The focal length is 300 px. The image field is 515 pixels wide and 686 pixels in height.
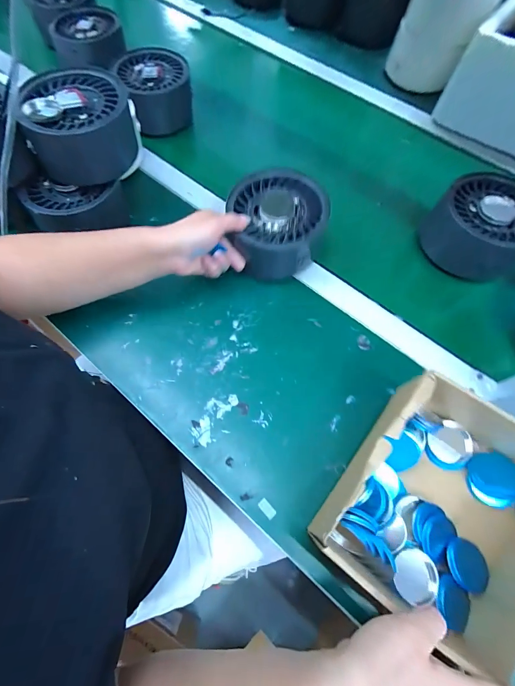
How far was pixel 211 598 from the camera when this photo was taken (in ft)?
2.83

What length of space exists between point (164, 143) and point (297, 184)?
33.5cm

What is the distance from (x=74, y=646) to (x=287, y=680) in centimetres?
18.6

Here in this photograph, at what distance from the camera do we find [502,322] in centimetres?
51.8

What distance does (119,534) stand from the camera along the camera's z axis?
0.20 meters

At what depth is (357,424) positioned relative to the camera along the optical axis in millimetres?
380

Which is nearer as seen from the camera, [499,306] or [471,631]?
[471,631]

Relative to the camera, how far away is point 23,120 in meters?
0.36

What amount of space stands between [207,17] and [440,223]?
0.79 metres

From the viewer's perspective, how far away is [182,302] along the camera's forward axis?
1.432 ft

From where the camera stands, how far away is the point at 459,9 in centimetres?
65.1

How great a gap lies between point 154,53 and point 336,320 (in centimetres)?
59.9

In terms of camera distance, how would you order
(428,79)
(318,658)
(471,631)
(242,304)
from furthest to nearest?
(428,79) → (242,304) → (471,631) → (318,658)

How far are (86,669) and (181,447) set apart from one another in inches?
8.32

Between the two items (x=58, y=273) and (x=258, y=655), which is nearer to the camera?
(x=258, y=655)

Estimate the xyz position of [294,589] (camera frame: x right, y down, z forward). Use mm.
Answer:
(114, 791, 888)

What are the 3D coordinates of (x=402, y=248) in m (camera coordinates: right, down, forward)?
(0.244, -0.154, 0.586)

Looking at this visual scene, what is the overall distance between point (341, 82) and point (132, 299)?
68.1 centimetres

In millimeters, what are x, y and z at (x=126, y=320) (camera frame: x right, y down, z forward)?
(-189, -28, 414)

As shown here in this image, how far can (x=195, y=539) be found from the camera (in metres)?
0.41

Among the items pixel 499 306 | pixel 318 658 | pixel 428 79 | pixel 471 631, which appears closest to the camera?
pixel 318 658

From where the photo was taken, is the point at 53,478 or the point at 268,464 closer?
the point at 53,478

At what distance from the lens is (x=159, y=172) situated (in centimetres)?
56.5
